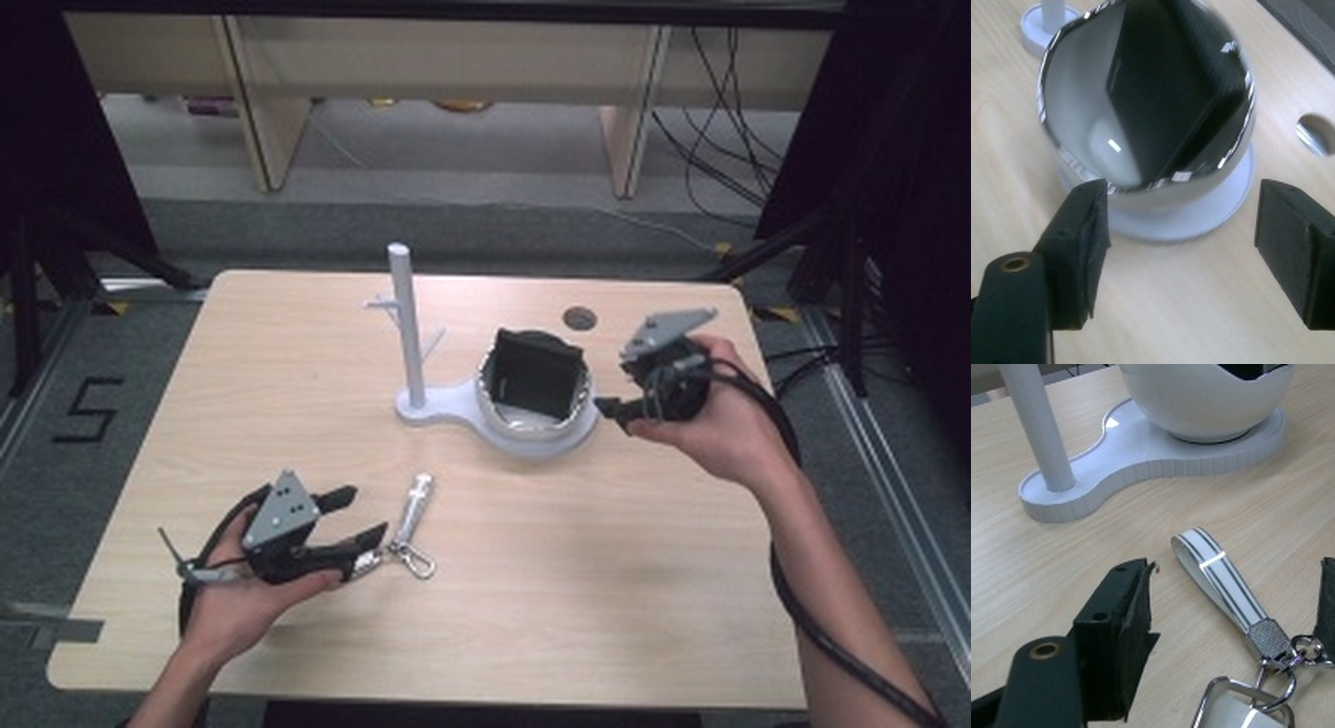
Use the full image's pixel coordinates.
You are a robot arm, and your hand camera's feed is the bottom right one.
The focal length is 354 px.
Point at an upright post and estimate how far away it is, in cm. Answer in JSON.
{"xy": [1036, 429], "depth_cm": 21.9}
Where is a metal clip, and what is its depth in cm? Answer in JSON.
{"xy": [1270, 642], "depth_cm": 16.0}
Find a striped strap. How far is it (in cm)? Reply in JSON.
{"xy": [1220, 579], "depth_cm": 18.0}
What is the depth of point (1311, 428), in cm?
34.3
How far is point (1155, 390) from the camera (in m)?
0.249
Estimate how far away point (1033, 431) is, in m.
0.219
